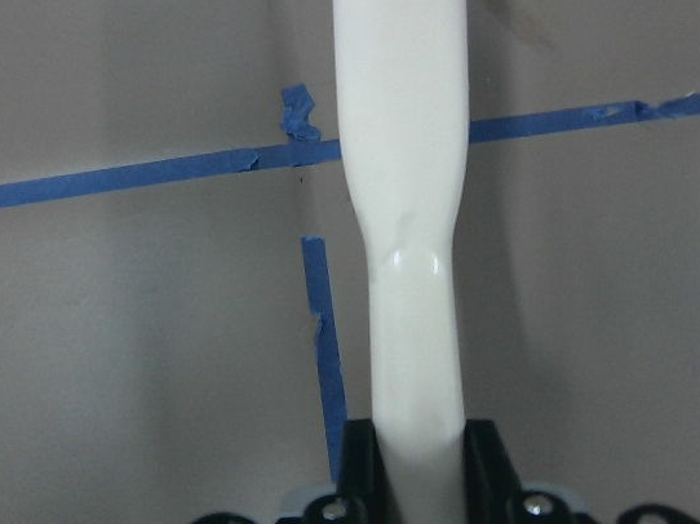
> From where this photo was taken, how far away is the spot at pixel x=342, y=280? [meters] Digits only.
0.260
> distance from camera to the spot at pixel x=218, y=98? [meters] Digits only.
0.266
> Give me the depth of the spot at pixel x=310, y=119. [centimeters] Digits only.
26.5
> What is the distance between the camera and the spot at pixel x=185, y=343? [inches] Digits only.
10.2
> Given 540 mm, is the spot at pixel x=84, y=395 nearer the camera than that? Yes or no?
yes
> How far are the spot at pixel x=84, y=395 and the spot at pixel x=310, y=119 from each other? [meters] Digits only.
0.153
